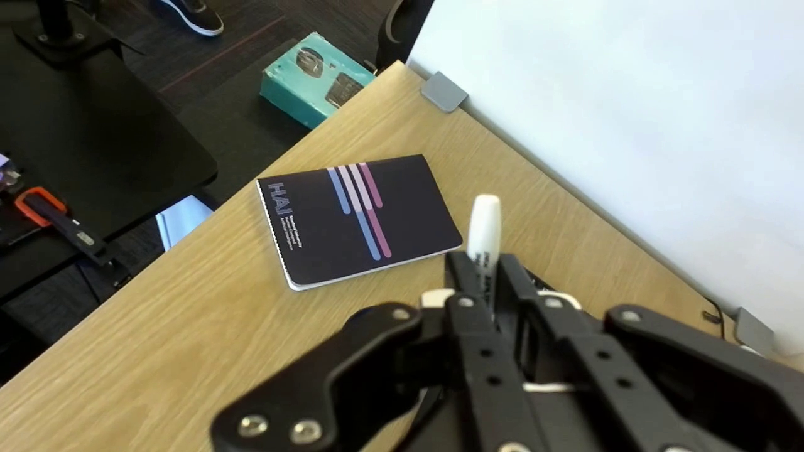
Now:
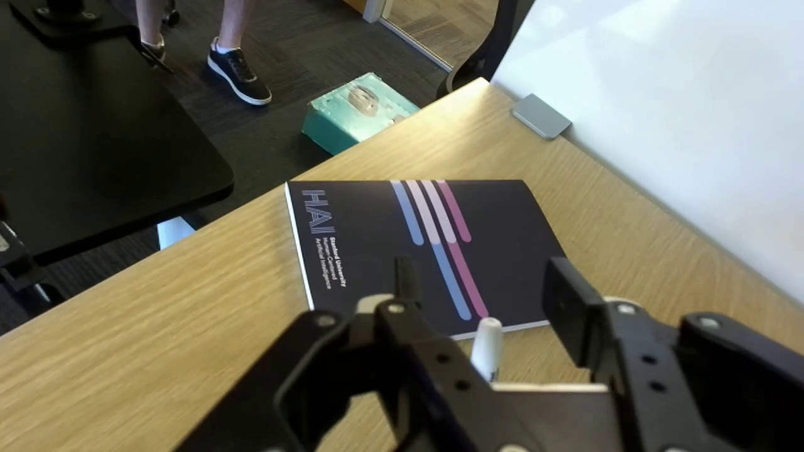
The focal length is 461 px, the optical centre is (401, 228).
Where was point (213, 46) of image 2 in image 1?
out of view
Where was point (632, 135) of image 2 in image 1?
[509, 107]
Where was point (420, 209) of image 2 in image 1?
[348, 188]
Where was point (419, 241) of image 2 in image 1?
[347, 211]
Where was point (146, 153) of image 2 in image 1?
[151, 155]
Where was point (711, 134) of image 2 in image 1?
[558, 110]
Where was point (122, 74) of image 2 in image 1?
[117, 87]
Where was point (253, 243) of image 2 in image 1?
[241, 224]
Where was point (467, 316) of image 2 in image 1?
[378, 258]
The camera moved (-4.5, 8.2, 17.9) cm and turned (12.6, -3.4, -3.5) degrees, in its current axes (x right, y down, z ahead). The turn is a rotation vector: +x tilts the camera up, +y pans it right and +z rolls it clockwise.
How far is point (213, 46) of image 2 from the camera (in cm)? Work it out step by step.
Match in image 1: out of view, so can't triangulate
Depth by eye ≈ 154.2 cm
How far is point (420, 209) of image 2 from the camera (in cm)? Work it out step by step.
Match in image 1: (348, 188)
Lens distortion: small
Corrected for the turn = (348, 188) rotated by (-12.6, 3.4, 3.5) degrees = (375, 287)
Shift in y = 287 − 209 = 78 px
Pixels from centre = 287 − 228 = 59 px
Depth = (focal length × move down − pixels from centre × move ahead) / shift = (461 × 8.2 − 59 × 17.9) / 78 = (3780.2 − 1056.1) / 78 = 2724.1 / 78 = 34.9 cm
